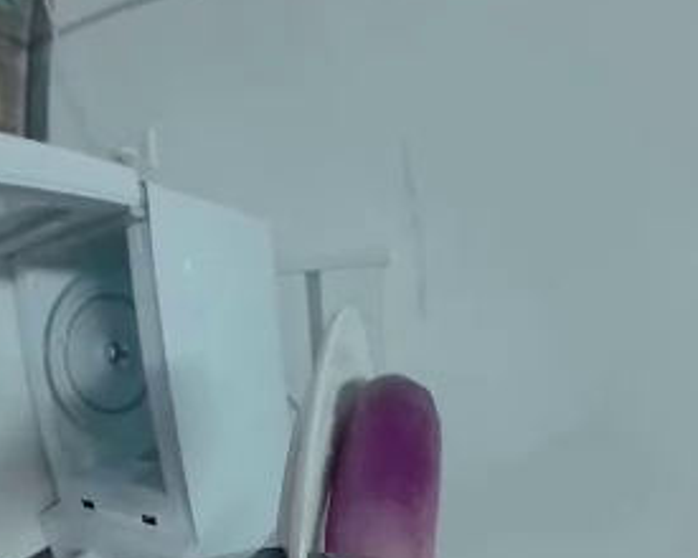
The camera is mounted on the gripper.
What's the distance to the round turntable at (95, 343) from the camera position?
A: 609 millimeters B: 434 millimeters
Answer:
B
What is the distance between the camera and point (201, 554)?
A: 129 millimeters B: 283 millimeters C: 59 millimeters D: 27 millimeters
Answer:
B
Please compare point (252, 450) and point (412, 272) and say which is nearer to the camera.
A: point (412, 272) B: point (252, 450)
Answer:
B
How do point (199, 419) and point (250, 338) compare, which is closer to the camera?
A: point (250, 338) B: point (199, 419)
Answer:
B
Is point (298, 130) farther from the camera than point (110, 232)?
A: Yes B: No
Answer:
A
